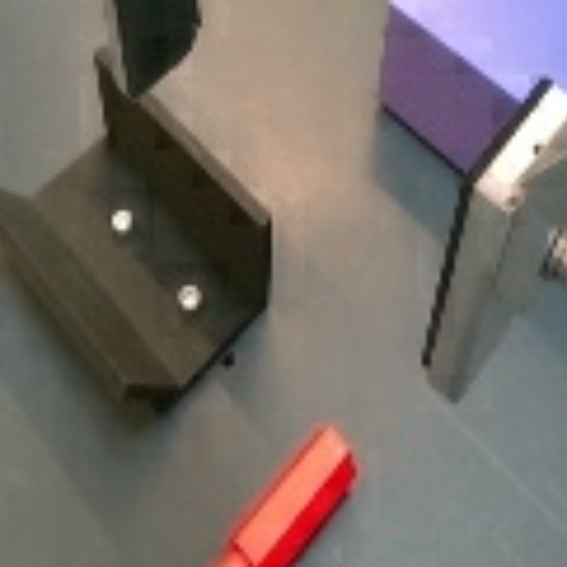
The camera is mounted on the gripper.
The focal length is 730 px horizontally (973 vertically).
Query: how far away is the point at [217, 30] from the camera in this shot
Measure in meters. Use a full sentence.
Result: Seen from the camera, the point at [217, 30] lies at a depth of 0.450 m.
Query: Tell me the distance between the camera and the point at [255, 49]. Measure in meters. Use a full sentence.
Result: The camera sees the point at [255, 49] at a depth of 0.442 m.
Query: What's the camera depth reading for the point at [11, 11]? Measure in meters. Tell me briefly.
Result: The depth at the point at [11, 11] is 0.453 m.
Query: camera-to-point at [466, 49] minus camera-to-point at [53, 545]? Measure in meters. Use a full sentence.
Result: Taking the point at [53, 545] as the reference, the point at [466, 49] is farther away by 0.069 m.
